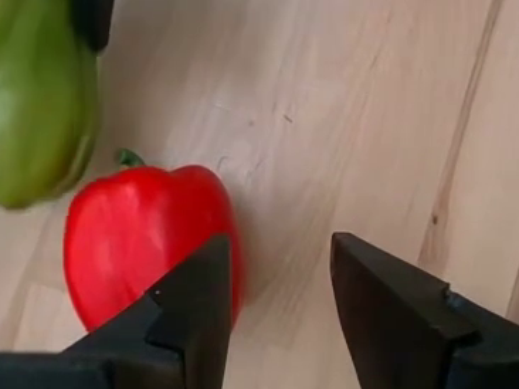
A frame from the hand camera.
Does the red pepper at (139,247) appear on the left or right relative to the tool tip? left
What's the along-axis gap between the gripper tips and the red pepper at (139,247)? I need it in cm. ~5.7 centimeters
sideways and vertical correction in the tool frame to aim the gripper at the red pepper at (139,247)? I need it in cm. 4.7 centimeters left, 2.7 centimeters down
